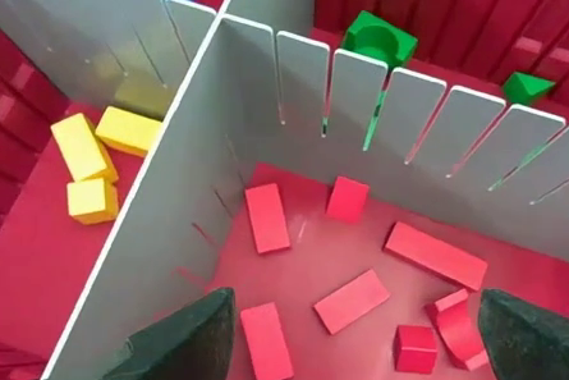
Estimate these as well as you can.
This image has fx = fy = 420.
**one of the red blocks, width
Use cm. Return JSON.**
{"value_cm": 2.9}

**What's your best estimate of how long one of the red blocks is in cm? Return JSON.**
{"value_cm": 6.0}

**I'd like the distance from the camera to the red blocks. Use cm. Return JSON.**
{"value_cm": 35.7}

